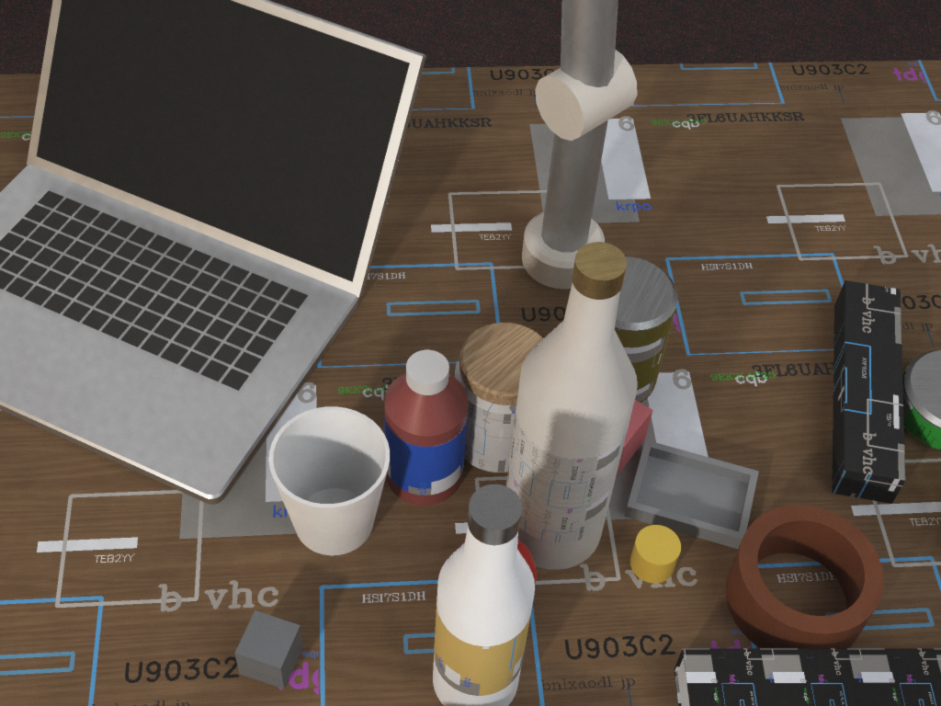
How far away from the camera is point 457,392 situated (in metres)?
0.941

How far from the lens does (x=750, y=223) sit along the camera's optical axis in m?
1.206

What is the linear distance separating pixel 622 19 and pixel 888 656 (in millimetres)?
2134

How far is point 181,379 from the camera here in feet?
3.462

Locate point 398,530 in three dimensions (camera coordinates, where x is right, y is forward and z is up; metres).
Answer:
(-0.054, 0.993, -0.134)

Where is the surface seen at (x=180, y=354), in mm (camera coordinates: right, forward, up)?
(-235, 1069, -1)

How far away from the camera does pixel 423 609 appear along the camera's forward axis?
955 mm

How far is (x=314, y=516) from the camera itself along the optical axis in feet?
3.002

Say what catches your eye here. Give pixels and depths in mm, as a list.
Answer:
- block (269,649): 894 mm

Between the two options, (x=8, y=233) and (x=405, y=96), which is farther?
(x=8, y=233)

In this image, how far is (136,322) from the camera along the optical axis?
1087 mm

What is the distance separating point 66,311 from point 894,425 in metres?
0.673

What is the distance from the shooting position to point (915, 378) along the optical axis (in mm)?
1061

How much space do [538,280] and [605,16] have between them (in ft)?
0.891

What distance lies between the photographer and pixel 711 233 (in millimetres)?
1197

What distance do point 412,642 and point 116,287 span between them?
1.322ft

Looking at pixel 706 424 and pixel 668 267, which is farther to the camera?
pixel 668 267
